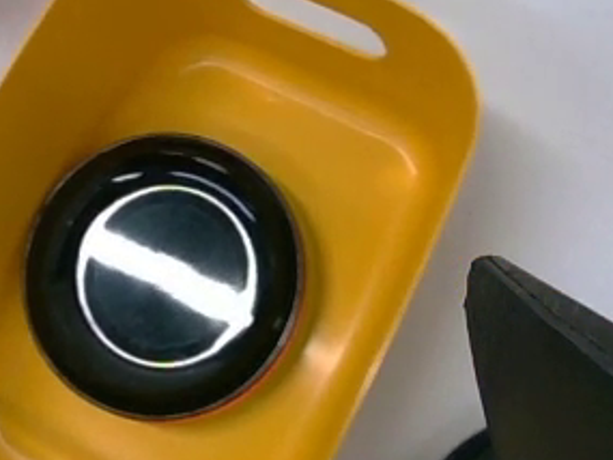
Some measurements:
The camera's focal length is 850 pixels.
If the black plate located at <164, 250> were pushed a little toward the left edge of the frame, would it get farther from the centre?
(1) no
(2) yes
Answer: (2) yes
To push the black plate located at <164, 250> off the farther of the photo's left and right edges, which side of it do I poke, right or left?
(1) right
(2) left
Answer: (2) left
